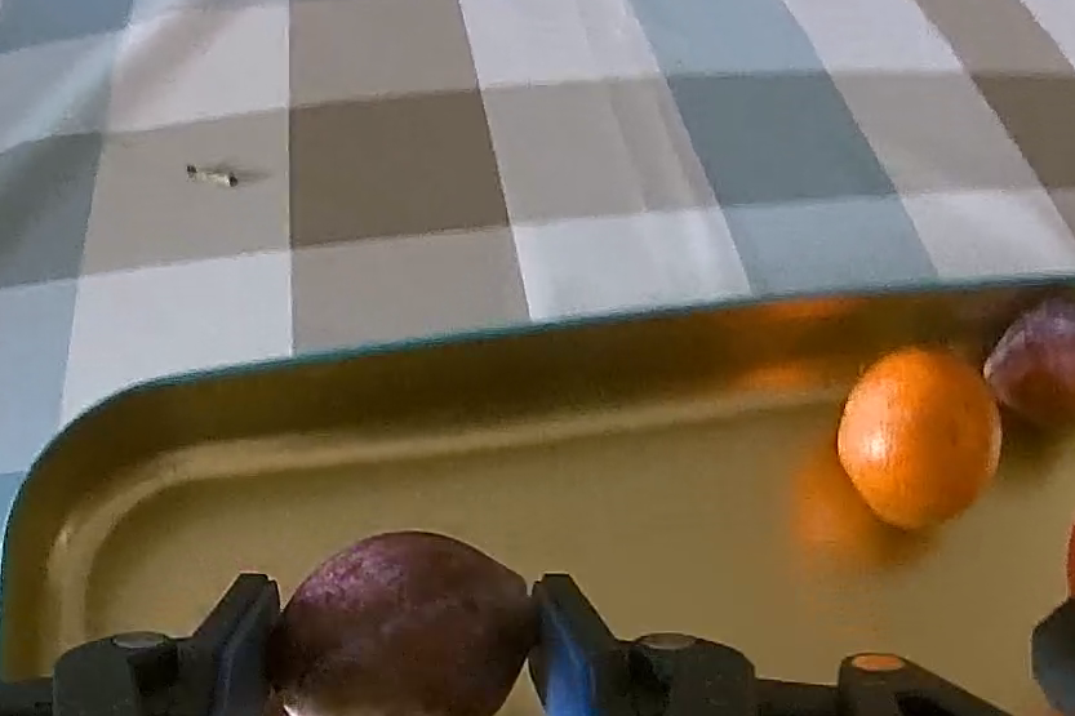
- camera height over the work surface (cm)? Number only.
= 20.5
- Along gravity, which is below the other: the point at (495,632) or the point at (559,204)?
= point at (559,204)
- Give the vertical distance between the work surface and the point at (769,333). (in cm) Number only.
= 2.3
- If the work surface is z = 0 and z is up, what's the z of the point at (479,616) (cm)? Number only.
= 7.9
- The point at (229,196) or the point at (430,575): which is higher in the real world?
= point at (430,575)
